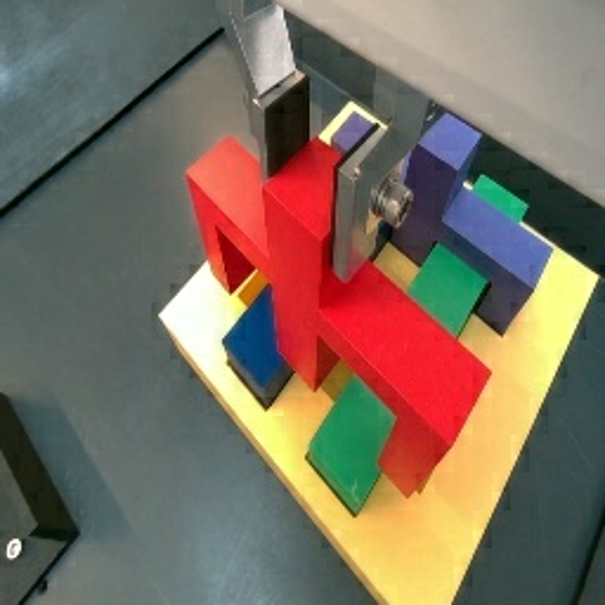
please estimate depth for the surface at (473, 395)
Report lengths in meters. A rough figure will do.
0.14 meters.
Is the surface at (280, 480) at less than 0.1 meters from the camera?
No.
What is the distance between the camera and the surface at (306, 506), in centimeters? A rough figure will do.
24 centimeters.
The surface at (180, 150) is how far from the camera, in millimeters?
412 millimeters.
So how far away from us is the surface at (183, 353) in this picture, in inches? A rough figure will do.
12 inches.
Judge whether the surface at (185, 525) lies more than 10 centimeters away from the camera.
Yes.
